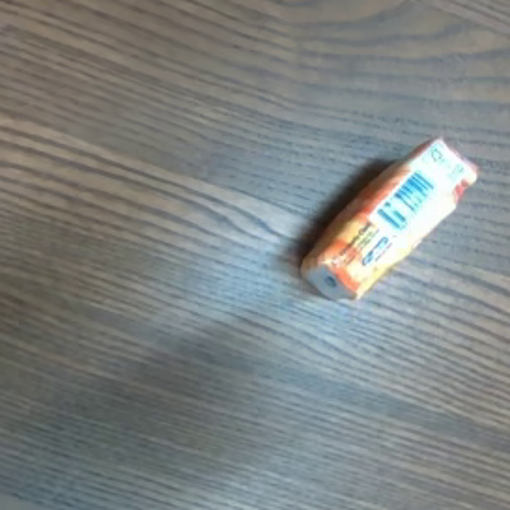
Question: i wonder if the orange packet @ <404, 202> is wider than 2 cm
Answer: yes

Question: how long the orange packet @ <404, 202> in real life
Answer: about 8.0 cm

Question: depth of the orange packet @ <404, 202>
Answer: about 24.7 cm

